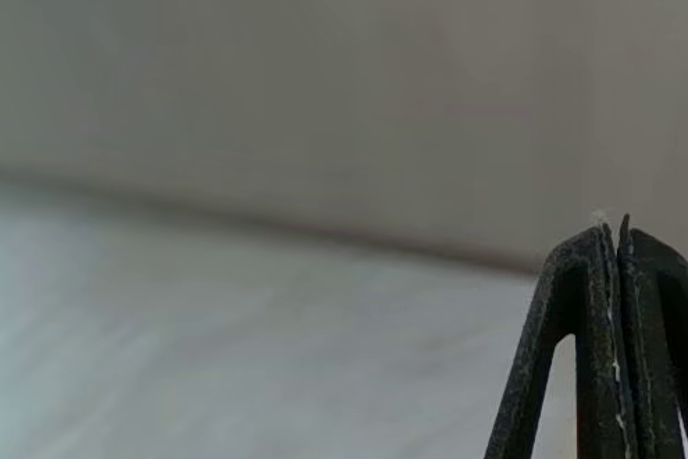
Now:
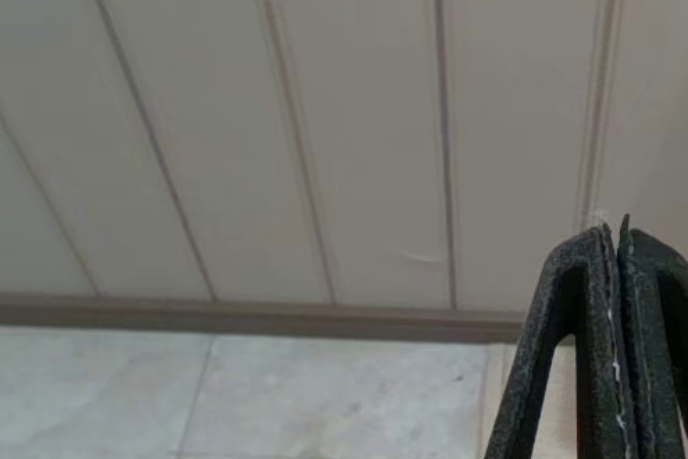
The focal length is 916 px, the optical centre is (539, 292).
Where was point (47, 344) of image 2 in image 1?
[235, 251]
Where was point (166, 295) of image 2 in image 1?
[327, 225]
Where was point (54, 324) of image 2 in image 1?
[240, 234]
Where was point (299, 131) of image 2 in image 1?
[442, 148]
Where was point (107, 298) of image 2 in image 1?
[282, 222]
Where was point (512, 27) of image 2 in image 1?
[620, 110]
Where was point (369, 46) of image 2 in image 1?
[502, 108]
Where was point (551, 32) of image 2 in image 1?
[651, 116]
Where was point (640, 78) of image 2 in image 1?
out of view
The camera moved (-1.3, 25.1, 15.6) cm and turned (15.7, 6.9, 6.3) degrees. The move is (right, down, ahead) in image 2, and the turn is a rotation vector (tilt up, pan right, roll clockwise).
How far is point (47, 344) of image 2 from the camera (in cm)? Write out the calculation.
In image 1: (235, 251)
Lens distortion: small
Corrected for the turn = (235, 251) rotated by (-15.7, -6.9, -6.3) degrees = (106, 554)
Parallax in y = 554 - 344 = 210 px
Pixels from centre = 554 - 292 = 262 px
Depth = (focal length * move down - pixels from centre * move ahead) / parallax = (916 * 25.1 - 262 * 15.6) / 210 = (22991.6 - 4087.2) / 210 = 18904.4 / 210 = 90.0 cm
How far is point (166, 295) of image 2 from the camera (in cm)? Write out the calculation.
In image 1: (327, 225)
Lens distortion: small
Corrected for the turn = (327, 225) rotated by (-15.7, -6.9, -6.3) degrees = (208, 512)
Parallax in y = 512 - 295 = 217 px
Pixels from centre = 512 - 292 = 220 px
Depth = (focal length * move down - pixels from centre * move ahead) / parallax = (916 * 25.1 - 220 * 15.6) / 217 = (22991.6 - 3432) / 217 = 19559.6 / 217 = 90.1 cm
